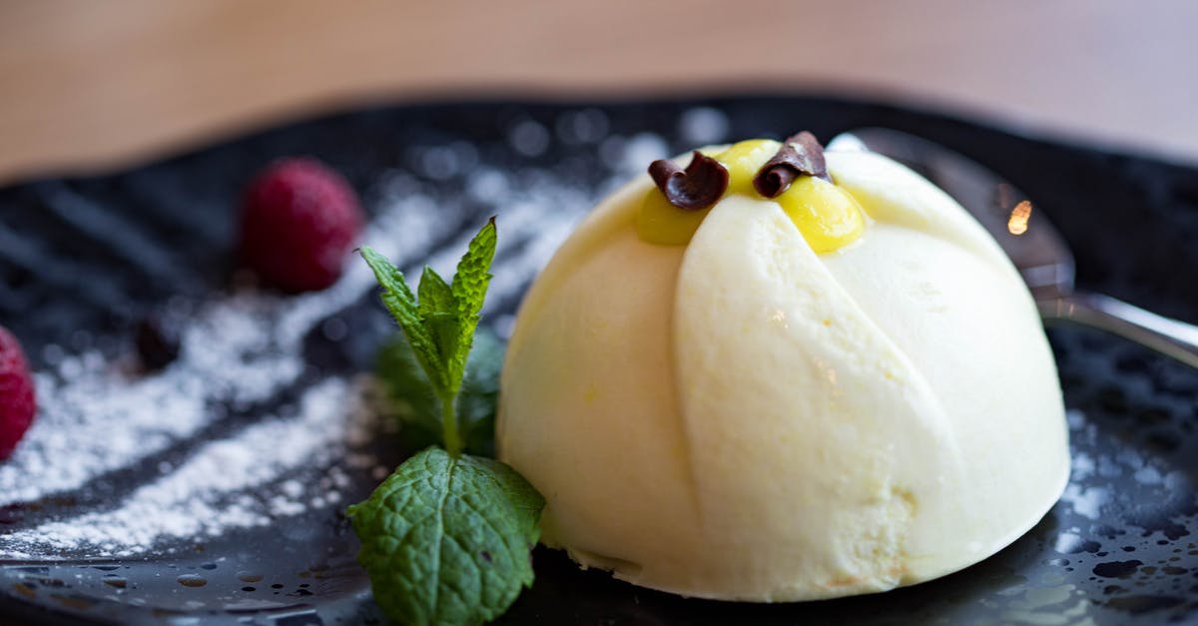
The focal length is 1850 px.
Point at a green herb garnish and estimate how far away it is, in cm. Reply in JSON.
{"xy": [445, 492], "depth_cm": 21.6}
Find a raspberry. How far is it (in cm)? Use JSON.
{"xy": [299, 225], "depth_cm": 30.4}
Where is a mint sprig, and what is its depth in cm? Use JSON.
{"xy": [441, 317], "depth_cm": 22.5}
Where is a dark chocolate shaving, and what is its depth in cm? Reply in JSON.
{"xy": [690, 181], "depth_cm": 22.3}
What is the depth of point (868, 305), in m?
0.21
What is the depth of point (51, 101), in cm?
39.8
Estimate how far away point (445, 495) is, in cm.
21.6
